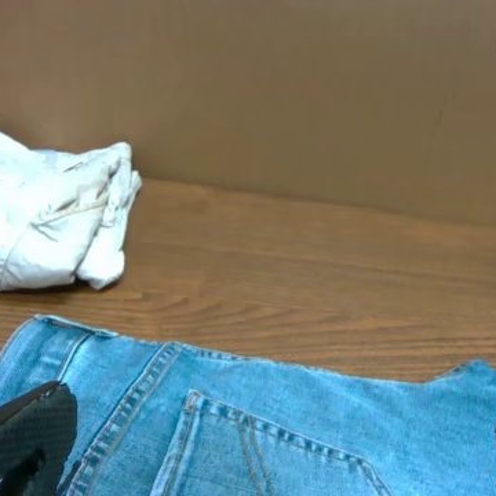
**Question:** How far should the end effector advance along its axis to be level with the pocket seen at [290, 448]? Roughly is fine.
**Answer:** about 5 inches

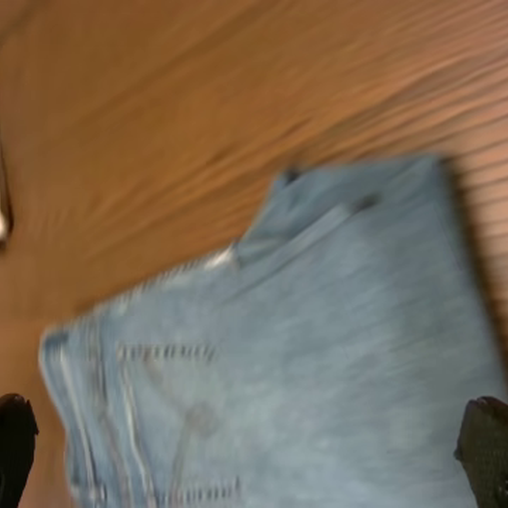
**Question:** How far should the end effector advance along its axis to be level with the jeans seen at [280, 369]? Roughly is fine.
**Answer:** about 6 inches

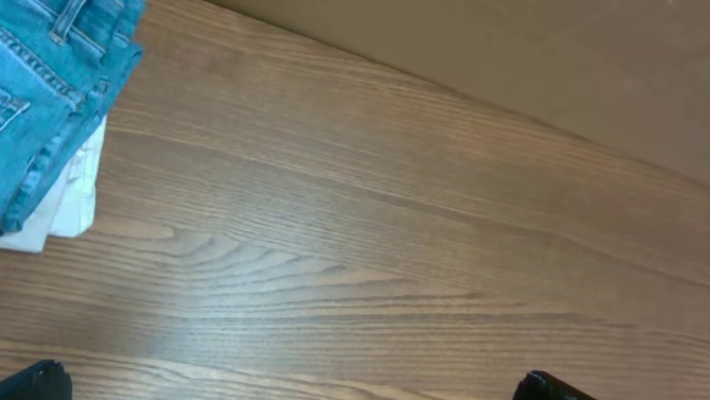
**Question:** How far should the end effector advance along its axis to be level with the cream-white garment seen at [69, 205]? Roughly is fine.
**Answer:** about 12 inches

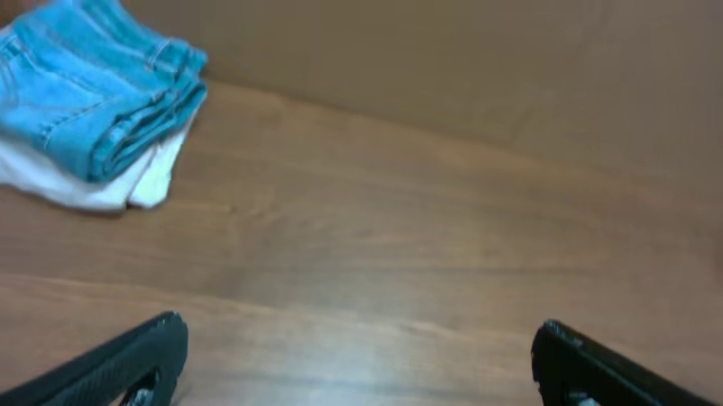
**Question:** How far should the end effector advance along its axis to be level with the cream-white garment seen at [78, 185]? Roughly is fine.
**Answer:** about 11 inches

